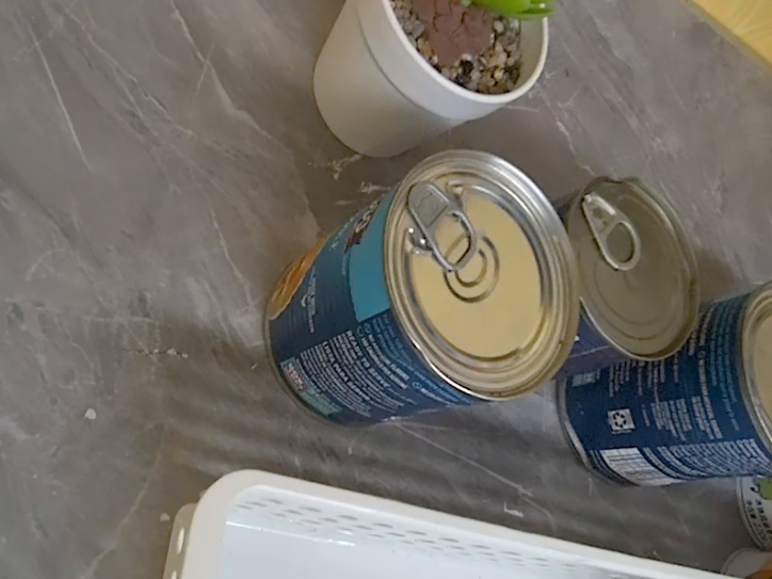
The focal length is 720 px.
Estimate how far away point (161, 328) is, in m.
0.313
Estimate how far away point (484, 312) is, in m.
0.254
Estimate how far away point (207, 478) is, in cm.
30.7
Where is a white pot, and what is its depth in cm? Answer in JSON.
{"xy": [391, 105], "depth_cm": 32.5}
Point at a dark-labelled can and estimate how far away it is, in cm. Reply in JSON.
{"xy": [427, 314], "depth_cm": 24.3}
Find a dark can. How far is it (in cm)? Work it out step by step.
Position in the image: (633, 251)
Edges: (627, 179), (630, 358)
Apparent size = sqrt((630 - 627)^2 + (358 - 179)^2) = 179 px
Physical size: about 7.2 cm
Distance from the camera = focal length * physical size / apparent size = 720 * 7.2 / 179 = 29.0 cm
